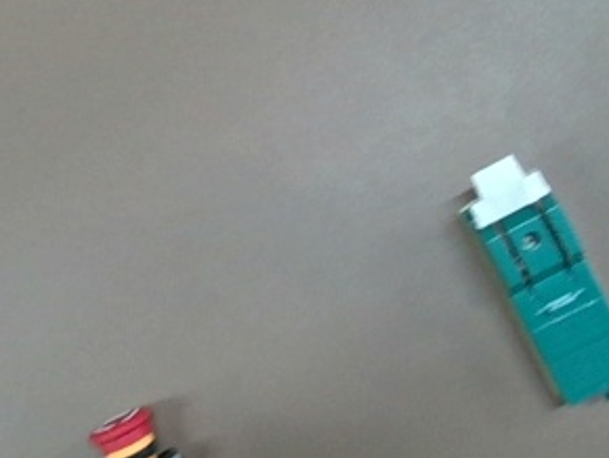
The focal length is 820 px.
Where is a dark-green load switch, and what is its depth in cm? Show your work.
Location: (517, 221)
Opposite edges: (488, 166), (608, 395)
Apparent size = √((608 - 488)² + (395 - 166)²) = 259 px
True size ≈ 13.7 cm
Depth = focal length · true size / apparent size = 820 · 13.7 / 259 = 43.4 cm
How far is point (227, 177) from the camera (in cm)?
48.5
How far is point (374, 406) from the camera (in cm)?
47.7
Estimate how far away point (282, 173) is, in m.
0.479
